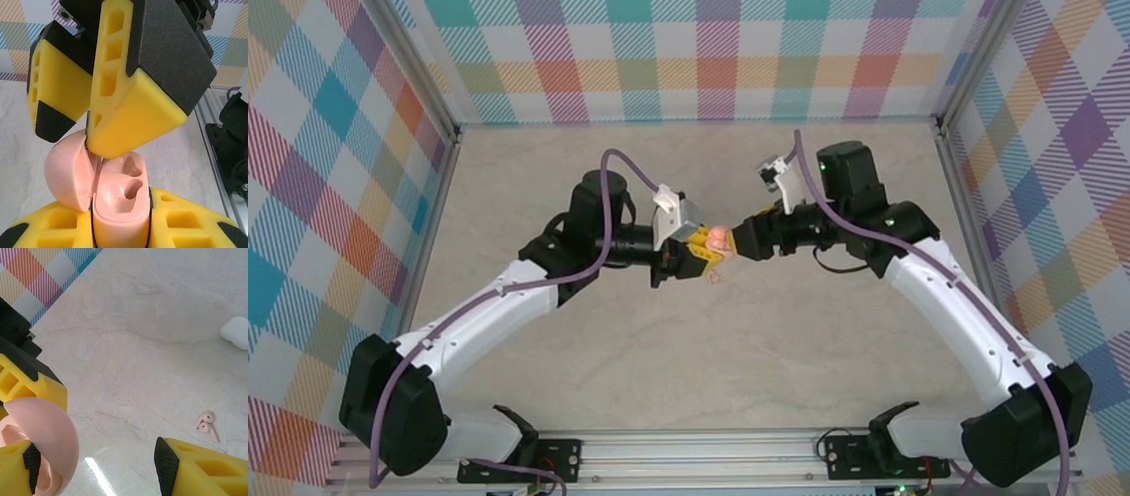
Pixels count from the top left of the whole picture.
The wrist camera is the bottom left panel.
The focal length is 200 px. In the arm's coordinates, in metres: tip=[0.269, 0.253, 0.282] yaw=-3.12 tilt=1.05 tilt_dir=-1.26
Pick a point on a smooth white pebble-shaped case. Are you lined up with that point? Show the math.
Smooth white pebble-shaped case: pixel (241, 333)
Where the gripper would land, going straight down: (181, 475)
Gap right in the picture ≈ 0.138 m
Gap up in the picture ≈ 0.199 m
Picture right, in the arm's axes = (cos(yaw), sin(yaw)) = (cos(-3.12), sin(-3.12)) = (-1.000, -0.022)
Picture up, in the arm's axes = (-sin(yaw), cos(yaw)) = (0.022, -1.000)
Move = gap right × picture right + gap up × picture up = 0.138 × (-1.000, -0.022) + 0.199 × (0.022, -1.000) = (-0.134, -0.202) m
Target = tip + move = (0.269, 0.253) + (-0.134, -0.202) = (0.135, 0.051) m
Length of the move = √((-0.134)² + (-0.202)²) = 0.242 m
Lined up (within 0.02 m)? 0.242 ≥ 0.02, so no
